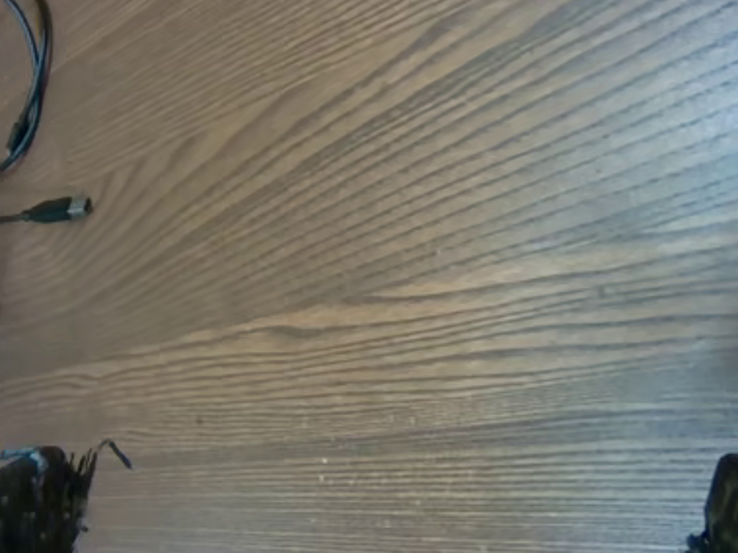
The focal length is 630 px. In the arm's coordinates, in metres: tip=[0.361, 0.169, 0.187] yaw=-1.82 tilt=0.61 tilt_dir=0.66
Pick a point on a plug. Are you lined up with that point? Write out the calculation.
Plug: pixel (69, 207)
Going straight down, the gripper lands at: (629, 306)
Error right in the image ≈ -0.379 m
Error up in the image ≈ 0.040 m
Image right, in the arm's axes = (cos(yaw), sin(yaw)) = (cos(-1.82), sin(-1.82)) = (-0.247, -0.969)
Image up, in the arm's axes = (-sin(yaw), cos(yaw)) = (0.969, -0.247)
Move = error right · image right + error up · image up = -0.379 · (-0.247, -0.969) + 0.040 · (0.969, -0.247) = (0.132, 0.357) m
New position = tip + move = (0.361, 0.169) + (0.132, 0.357) = (0.493, 0.526) m
Distance to move = √(0.132² + 0.357²) = 0.381 m
Lined up (within 0.02 m)? 0.381 ≥ 0.02, so no
